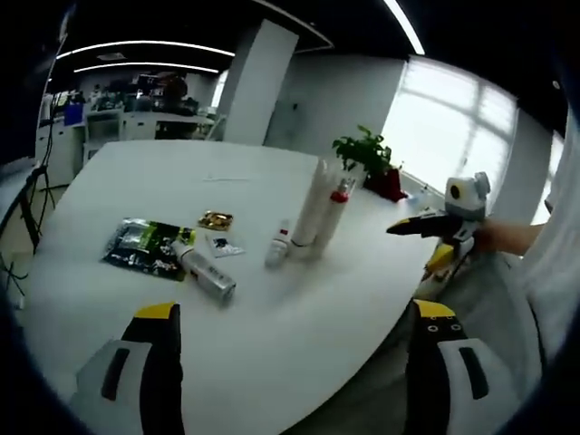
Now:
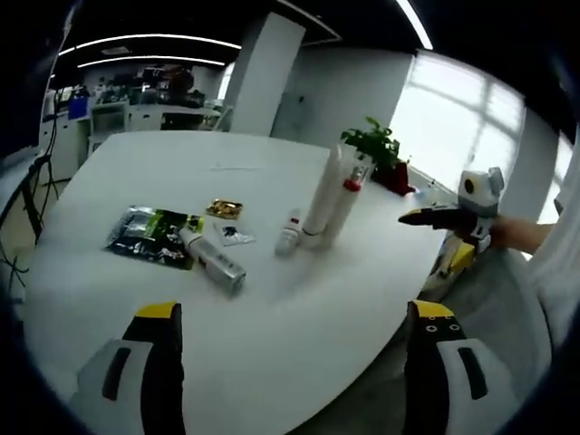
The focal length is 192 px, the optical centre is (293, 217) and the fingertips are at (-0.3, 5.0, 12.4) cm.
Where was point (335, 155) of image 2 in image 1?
[321, 169]
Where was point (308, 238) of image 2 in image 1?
[297, 249]
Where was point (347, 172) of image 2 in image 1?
[334, 184]
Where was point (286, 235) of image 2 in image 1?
[275, 247]
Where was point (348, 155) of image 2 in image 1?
[334, 168]
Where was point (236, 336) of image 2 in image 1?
[227, 344]
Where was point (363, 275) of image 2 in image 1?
[353, 284]
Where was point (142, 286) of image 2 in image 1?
[137, 297]
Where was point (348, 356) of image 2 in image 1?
[338, 362]
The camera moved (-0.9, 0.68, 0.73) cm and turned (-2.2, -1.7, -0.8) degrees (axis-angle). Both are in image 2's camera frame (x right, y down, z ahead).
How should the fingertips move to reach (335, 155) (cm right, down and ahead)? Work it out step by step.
In image 1: (321, 169)
Lens distortion: small
With the camera's turn undone = (321, 169) rotated by (2.2, 1.7, 0.8) degrees = (328, 161)
Shift in x = 328 - 335 = -7 px, too small to triangulate
Depth by eye ≈ 25.0 cm
Right of the camera ≈ 5.8 cm
Down from the camera ≈ -8.5 cm
Offset = (right, down, depth) - fingertips = (5.8, -8.5, 25.0) - (-0.3, 5.0, 12.4) = (6.1, -13.5, 12.6) cm
Is that point where the fingertips would close? no
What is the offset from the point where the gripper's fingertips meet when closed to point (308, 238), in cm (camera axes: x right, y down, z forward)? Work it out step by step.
In image 1: (297, 249)
Lens distortion: small
With the camera's turn undone = (297, 249) rotated by (2.2, 1.7, 0.8) degrees = (302, 242)
Shift in x = 302 - 308 = -6 px, too small to triangulate
Depth by eye ≈ 32.4 cm
Right of the camera ≈ 2.5 cm
Down from the camera ≈ 3.7 cm
Offset = (right, down, depth) - fingertips = (2.5, 3.7, 32.4) - (-0.3, 5.0, 12.4) = (2.8, -1.3, 20.0) cm
Is that point where the fingertips would close? no
